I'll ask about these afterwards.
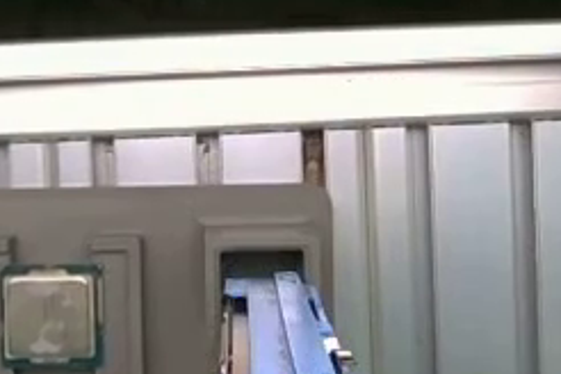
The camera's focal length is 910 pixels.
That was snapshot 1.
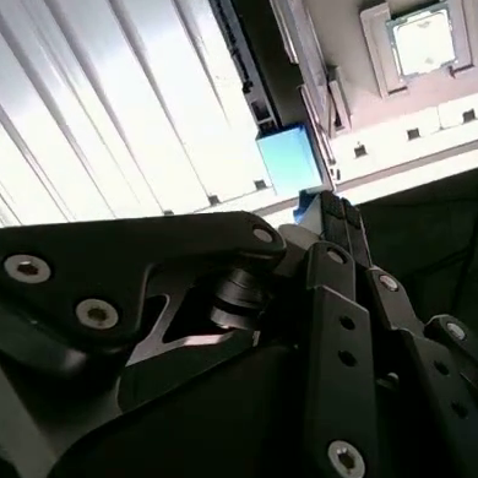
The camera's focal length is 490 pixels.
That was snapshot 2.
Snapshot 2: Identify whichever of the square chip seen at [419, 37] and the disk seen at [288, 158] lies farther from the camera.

The square chip

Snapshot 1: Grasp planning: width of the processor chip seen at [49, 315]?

3.6 cm

